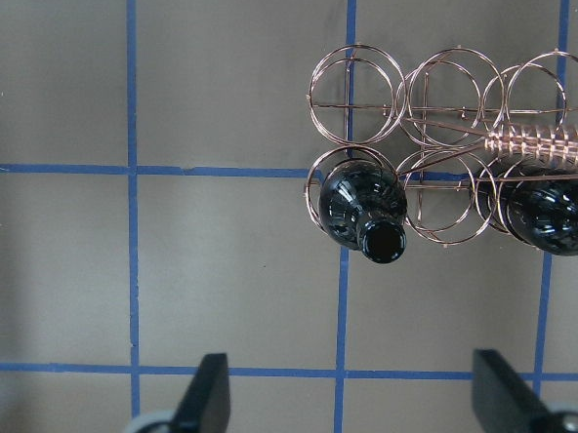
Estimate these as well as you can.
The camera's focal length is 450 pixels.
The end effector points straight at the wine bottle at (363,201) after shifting 0.024 m to the right and 0.036 m up.
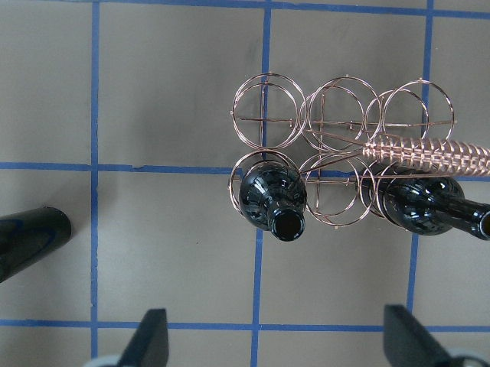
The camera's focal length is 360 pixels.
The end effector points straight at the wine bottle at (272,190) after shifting 0.013 m to the right and 0.030 m up.
